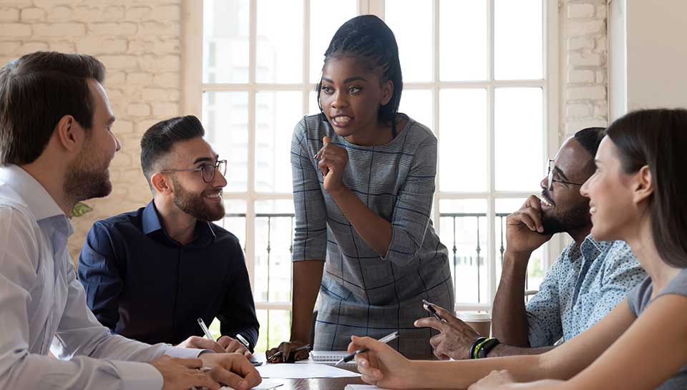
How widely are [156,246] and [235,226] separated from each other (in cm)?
215

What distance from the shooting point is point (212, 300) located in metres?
2.37

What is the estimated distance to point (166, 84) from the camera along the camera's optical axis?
4.34 m

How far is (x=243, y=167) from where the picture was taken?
4.40 meters

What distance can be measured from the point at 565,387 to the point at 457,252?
11.4 feet

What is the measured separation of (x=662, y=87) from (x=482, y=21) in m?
1.25

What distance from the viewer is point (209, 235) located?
247 cm

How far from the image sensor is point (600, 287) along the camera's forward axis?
1.72 m

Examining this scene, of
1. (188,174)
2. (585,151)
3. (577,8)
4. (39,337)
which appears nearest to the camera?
(39,337)

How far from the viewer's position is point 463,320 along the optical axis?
207 centimetres

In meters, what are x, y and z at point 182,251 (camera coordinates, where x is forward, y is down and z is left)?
(2.36, 0.18, 0.50)

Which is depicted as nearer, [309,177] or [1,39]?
[309,177]

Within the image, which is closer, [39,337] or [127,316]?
[39,337]

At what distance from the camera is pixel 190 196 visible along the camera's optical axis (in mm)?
2453

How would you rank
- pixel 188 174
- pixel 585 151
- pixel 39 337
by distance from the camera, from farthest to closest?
1. pixel 188 174
2. pixel 585 151
3. pixel 39 337

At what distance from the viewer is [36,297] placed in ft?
4.55

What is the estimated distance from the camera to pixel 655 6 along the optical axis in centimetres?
337

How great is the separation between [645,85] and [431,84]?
1248mm

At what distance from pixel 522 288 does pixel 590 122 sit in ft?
7.12

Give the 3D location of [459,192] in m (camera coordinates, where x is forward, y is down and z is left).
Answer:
(4.27, -0.01, -0.65)

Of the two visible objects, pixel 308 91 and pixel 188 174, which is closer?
pixel 188 174

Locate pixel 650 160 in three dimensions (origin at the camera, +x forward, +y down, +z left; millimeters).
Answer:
(1235, -56, -501)

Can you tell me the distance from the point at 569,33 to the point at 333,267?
101 inches
